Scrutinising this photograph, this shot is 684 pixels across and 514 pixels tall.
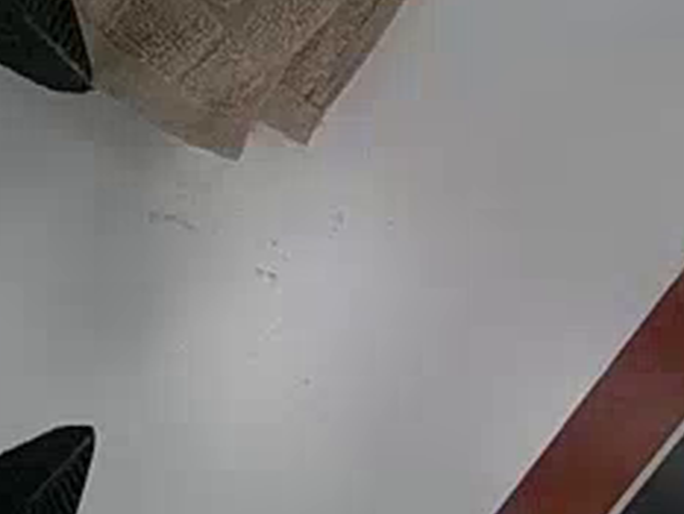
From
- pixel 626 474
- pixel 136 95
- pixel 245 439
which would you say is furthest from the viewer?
pixel 626 474

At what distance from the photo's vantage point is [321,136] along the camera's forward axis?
252 mm

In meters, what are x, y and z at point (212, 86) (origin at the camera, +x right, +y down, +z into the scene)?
(-0.044, -0.058, 0.218)

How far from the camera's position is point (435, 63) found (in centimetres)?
26.1

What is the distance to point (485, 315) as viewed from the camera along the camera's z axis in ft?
1.128

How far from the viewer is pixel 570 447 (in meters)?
2.302

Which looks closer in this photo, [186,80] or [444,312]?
[186,80]

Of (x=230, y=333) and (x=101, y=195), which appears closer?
(x=101, y=195)

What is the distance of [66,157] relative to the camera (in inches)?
8.31

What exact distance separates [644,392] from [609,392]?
236mm

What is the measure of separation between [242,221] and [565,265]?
0.644 feet

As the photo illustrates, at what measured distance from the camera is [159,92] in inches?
8.40

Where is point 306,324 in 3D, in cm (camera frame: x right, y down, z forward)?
(-1.6, 3.0, 28.8)

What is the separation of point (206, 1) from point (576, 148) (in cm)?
19.9

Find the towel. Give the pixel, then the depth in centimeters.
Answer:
(218, 10), 21.0 centimeters

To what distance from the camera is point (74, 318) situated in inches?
9.30

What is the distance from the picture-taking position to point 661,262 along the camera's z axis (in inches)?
15.82

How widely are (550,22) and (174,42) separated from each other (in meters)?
0.165
